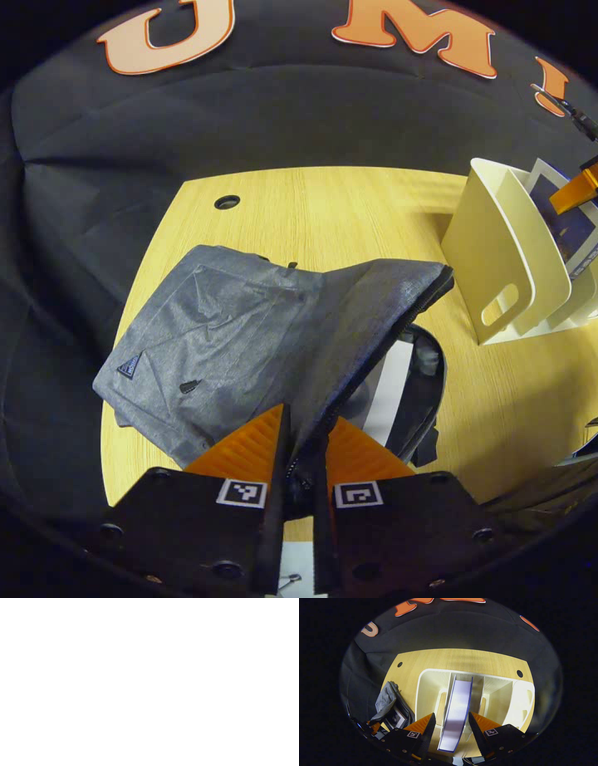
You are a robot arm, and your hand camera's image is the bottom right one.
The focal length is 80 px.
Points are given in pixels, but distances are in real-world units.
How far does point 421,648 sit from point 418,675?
0.798 feet

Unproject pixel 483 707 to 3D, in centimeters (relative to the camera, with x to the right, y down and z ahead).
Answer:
(15.1, 11.6, 28.8)

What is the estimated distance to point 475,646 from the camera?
1.217 feet

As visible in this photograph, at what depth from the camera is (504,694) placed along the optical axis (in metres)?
0.172

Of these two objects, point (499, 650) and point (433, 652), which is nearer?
point (499, 650)

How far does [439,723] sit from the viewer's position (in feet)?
0.995

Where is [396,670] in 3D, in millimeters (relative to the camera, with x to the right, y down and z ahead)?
(-423, -120, 489)

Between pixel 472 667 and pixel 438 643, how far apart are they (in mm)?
268

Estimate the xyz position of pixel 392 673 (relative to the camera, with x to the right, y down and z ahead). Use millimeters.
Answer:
(-471, -100, 491)

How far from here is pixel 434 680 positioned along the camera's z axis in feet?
0.822

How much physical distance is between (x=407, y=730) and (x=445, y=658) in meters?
0.436

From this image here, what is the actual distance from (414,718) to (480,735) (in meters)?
0.361

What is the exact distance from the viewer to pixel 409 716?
0.313 m

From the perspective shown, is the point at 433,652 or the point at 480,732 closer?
the point at 480,732

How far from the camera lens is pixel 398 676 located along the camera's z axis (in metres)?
0.459

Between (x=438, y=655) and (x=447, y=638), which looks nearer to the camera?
(x=447, y=638)

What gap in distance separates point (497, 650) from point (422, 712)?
52.6cm

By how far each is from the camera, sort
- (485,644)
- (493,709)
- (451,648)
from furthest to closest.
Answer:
(451,648), (485,644), (493,709)

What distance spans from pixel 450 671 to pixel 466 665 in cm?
24.1

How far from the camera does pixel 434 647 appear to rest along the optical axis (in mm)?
449

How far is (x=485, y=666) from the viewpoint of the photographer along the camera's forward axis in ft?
1.184

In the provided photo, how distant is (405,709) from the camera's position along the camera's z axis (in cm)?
33.3

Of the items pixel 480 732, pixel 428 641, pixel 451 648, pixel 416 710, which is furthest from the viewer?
pixel 451 648
